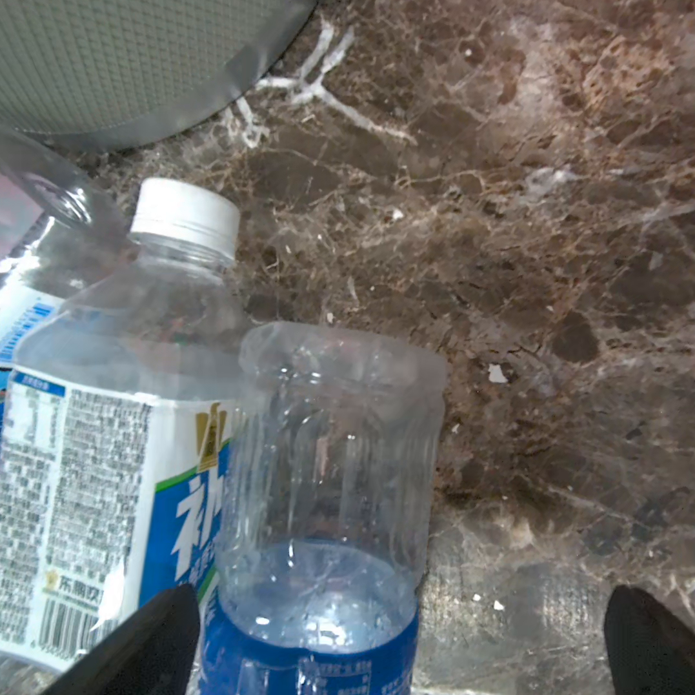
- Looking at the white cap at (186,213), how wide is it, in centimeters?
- My estimate is 1.6 cm.
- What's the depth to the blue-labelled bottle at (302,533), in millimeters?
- I'd estimate 115 mm.
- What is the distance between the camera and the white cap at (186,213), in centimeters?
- I'd estimate 13.1 cm.
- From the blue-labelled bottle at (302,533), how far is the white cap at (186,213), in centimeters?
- ~9.4 cm
